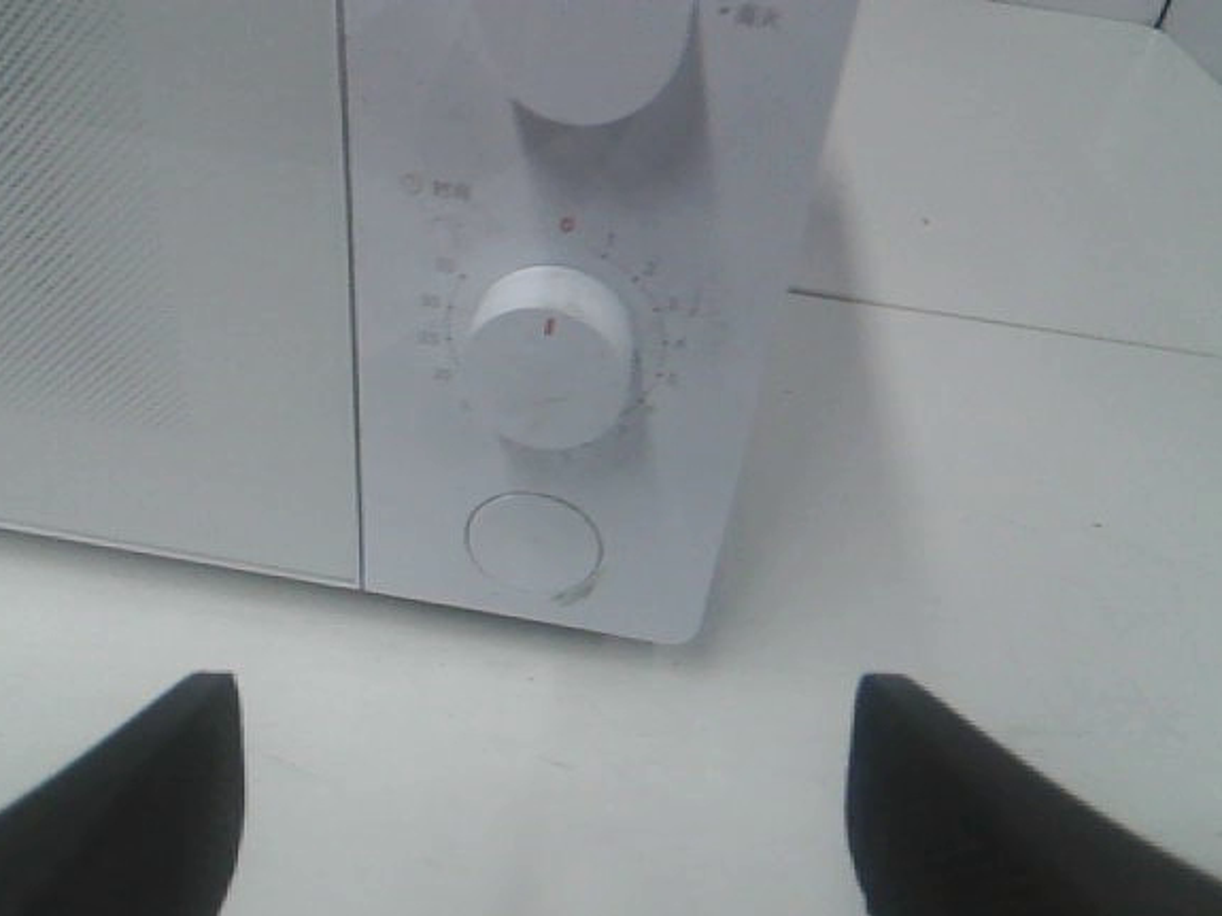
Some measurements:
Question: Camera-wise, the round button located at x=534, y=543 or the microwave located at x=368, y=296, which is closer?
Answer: The closer one is the microwave.

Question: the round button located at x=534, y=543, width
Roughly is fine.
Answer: Around 4 cm across.

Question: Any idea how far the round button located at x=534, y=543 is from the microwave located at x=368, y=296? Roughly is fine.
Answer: Close to 8 cm.

